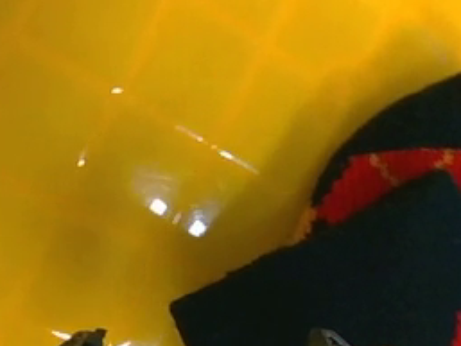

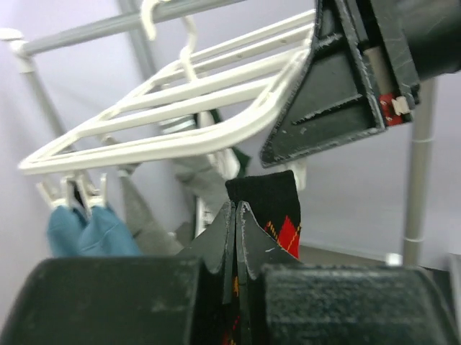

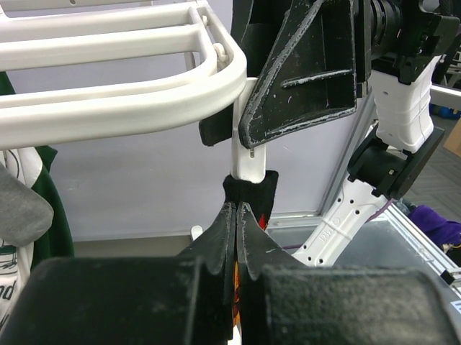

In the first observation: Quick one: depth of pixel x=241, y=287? approx. 0.152 meters
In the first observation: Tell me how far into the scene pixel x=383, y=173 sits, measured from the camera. approx. 0.159 meters
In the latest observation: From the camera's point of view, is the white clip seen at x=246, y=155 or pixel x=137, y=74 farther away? pixel x=137, y=74
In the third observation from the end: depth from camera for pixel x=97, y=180 approx. 0.153 meters
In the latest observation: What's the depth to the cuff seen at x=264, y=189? approx. 0.157 meters
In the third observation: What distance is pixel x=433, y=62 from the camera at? approx. 0.292 meters
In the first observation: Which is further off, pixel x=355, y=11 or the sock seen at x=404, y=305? pixel x=355, y=11
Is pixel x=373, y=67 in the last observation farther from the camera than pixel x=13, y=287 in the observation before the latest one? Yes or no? no
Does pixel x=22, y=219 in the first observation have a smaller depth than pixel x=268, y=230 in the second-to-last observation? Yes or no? yes
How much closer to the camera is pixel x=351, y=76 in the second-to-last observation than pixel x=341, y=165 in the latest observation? 0.595 meters
